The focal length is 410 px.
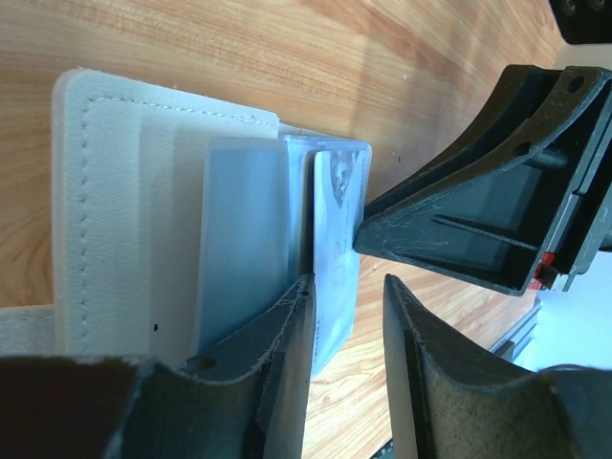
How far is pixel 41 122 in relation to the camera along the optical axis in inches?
4.07

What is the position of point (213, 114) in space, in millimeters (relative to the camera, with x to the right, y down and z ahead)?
(-27, -35, 129)

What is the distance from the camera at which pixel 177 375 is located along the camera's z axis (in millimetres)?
38

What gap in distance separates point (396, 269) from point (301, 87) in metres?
0.14

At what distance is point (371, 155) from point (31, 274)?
0.485ft

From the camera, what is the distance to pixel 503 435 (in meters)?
0.04

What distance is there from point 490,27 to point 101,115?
279 millimetres

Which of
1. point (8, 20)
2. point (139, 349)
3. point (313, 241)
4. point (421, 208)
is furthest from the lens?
point (421, 208)

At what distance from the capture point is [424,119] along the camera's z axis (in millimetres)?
239

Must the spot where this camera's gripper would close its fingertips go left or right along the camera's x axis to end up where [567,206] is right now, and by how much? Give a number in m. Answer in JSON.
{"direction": "right", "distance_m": 0.097}

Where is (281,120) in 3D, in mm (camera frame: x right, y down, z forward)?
(-9, -41, 158)

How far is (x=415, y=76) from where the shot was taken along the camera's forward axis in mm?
223

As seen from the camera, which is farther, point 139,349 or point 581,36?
point 581,36

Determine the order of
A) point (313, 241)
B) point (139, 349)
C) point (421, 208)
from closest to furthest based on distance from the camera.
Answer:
point (139, 349), point (313, 241), point (421, 208)

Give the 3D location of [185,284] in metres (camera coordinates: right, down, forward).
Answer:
(-0.035, 0.016, 0.125)

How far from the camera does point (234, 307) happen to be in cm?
13.1

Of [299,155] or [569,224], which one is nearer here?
[299,155]

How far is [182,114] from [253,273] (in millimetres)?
51

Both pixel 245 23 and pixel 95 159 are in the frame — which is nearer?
pixel 95 159

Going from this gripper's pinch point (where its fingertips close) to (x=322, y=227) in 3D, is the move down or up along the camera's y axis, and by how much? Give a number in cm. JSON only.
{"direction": "up", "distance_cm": 2.0}

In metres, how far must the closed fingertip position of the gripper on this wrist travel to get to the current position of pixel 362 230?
0.04

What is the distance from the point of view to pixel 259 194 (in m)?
0.13

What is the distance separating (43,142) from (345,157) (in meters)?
0.10

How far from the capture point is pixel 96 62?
0.357ft

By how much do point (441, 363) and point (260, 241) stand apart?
0.240ft

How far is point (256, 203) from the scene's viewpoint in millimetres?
126

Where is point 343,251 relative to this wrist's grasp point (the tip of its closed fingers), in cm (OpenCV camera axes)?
(0.1, -1.0, 2.6)
